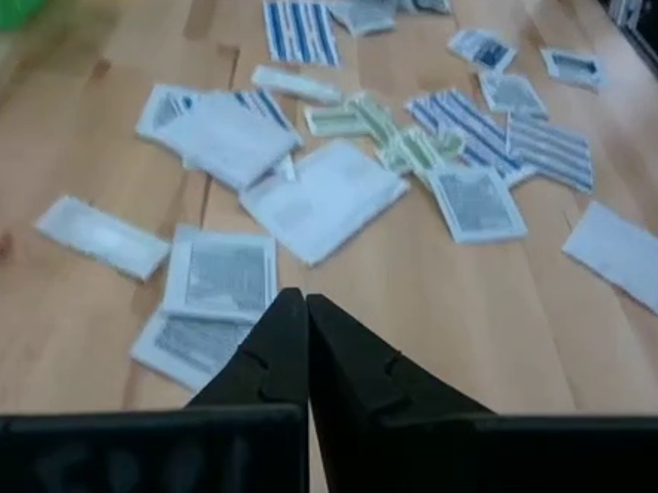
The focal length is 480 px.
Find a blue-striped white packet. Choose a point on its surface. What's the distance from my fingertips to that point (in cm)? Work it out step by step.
Where the fingertips would meet: pixel (310, 312), depth ≈ 11.0 cm
Blue-striped white packet: pixel (545, 145), depth ≈ 32.5 cm
Forward = object depth − fingertip depth = 32.5 − 11.0 = 21.5 cm
Right of the fingertips ≈ 18.0 cm
Down from the fingertips ≈ -7.5 cm
Total distance = √(forward² + right² + down²) = √(21.5² + 18.0² + (-7.5)²) = 29.0 cm
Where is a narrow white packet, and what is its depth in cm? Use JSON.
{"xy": [81, 227], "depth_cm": 22.5}
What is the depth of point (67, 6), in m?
0.34
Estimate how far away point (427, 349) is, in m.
0.21
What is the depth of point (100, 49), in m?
0.32
